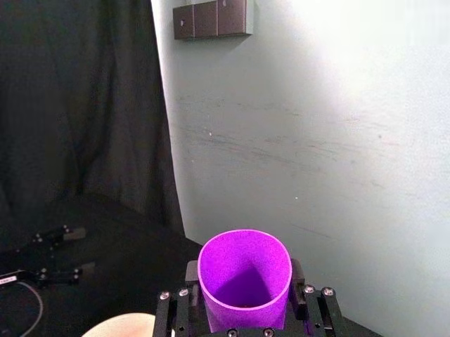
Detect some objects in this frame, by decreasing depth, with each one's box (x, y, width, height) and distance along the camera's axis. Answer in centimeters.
1. black curtain: [0, 0, 183, 248], 83.6 cm
2. brown wall switch: [173, 5, 22, 34], 81.4 cm
3. brown wall switch: [194, 1, 24, 37], 76.4 cm
4. brown wall switch: [217, 0, 37, 36], 71.3 cm

